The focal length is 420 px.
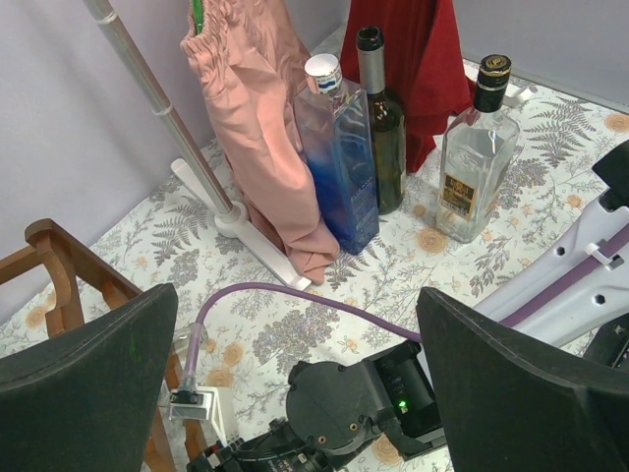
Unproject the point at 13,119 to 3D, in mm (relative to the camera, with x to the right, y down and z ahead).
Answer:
(-408, -158, 559)

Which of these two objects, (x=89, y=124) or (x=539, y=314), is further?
(x=89, y=124)

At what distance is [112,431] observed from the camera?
98mm

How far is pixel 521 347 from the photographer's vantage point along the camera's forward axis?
0.091m

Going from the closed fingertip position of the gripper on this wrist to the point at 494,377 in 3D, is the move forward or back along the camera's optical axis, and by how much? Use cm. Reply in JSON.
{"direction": "back", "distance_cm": 5.8}

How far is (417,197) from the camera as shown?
67.8cm

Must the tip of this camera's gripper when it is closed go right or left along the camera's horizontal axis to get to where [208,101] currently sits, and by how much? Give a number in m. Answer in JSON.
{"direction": "left", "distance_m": 0.083}

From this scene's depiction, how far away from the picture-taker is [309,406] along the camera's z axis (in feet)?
0.995

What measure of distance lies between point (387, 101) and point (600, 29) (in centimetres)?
45.6

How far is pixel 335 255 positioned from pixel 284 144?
8.90 inches

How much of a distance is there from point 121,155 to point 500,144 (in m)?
0.587

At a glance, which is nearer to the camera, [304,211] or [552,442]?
[552,442]

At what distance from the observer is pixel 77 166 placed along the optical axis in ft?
2.171

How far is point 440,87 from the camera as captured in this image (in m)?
0.515

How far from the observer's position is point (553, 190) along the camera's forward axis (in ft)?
2.106

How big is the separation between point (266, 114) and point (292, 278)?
10.15 inches

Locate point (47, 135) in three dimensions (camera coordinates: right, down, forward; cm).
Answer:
(-39.0, -14.7, 60.4)

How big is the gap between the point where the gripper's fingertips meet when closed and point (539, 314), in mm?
194

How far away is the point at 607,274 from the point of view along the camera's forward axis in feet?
0.792

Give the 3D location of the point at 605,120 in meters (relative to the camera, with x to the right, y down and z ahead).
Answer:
(0.473, -0.187, 0.691)

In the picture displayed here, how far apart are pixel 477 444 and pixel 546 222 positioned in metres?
0.601

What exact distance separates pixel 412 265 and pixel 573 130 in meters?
0.359

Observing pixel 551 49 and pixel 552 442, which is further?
pixel 551 49

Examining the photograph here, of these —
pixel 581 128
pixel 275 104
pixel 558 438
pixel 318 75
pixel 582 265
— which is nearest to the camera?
pixel 558 438

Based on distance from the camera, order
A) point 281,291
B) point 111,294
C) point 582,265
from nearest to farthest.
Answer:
point 582,265 → point 111,294 → point 281,291

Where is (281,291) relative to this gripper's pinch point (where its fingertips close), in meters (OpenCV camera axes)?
(-0.043, 0.062, 0.479)

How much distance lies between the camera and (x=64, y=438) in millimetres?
78
